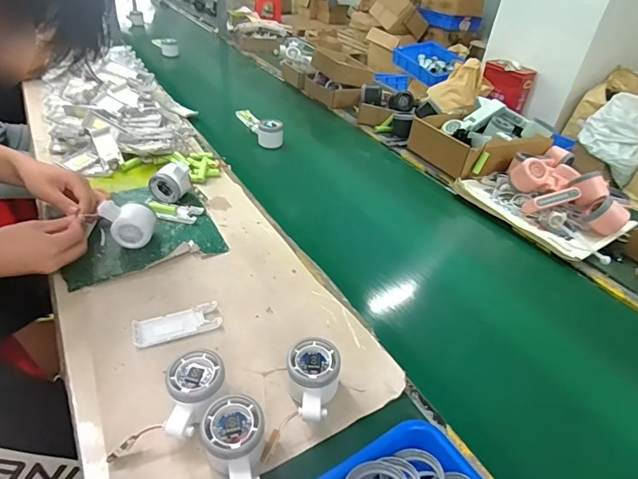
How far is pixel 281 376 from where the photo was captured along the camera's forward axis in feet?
1.600

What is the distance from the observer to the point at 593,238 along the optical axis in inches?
29.54

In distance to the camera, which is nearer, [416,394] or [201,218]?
[416,394]

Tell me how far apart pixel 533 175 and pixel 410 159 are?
0.277 meters

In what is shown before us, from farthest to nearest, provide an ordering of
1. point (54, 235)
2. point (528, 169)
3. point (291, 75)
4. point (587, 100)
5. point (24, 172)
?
point (587, 100) > point (291, 75) > point (528, 169) > point (24, 172) > point (54, 235)

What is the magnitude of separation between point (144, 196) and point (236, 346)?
1.249 feet

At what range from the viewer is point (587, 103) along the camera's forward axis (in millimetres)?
2225

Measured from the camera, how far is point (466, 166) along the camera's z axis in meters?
0.875

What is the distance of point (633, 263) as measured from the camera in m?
0.716

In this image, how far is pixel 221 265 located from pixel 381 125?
2.084ft

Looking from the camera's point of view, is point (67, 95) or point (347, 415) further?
point (67, 95)

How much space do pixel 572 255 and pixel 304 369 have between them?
20.19 inches

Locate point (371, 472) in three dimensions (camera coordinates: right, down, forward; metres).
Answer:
(0.049, 0.217, 0.394)

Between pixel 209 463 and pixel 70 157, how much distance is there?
0.663m

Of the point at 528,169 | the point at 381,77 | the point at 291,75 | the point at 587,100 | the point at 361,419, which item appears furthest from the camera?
the point at 587,100

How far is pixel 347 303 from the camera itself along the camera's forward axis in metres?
0.590

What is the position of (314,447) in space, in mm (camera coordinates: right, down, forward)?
(-5, 211, 429)

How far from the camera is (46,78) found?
1.116 metres

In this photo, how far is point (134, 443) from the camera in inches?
15.96

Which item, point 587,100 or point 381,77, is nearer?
point 381,77

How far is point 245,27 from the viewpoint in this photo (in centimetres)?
161.0

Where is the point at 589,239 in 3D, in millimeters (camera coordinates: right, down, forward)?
(477, 0, 747)

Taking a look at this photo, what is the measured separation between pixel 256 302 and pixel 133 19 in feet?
5.982
